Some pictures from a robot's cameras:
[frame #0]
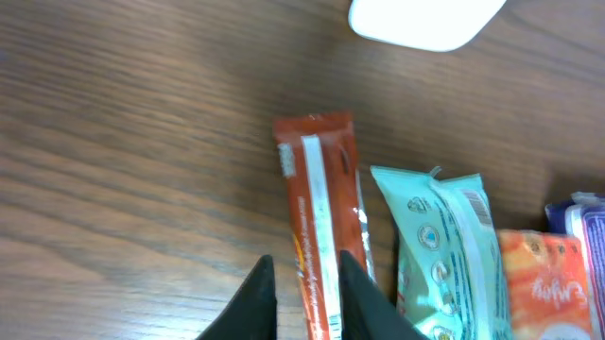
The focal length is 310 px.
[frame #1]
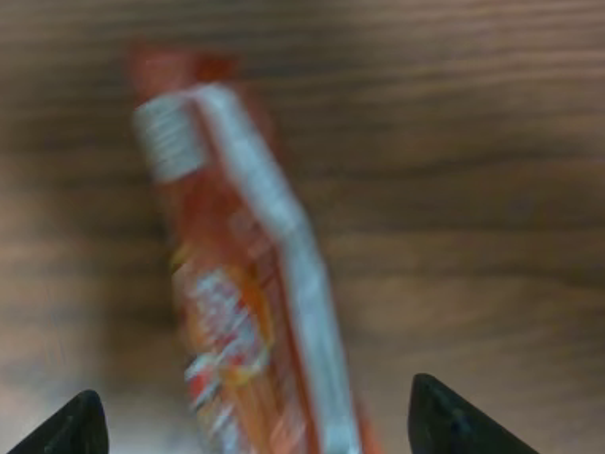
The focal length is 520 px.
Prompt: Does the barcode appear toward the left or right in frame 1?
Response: left

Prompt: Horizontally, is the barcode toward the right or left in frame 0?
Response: right

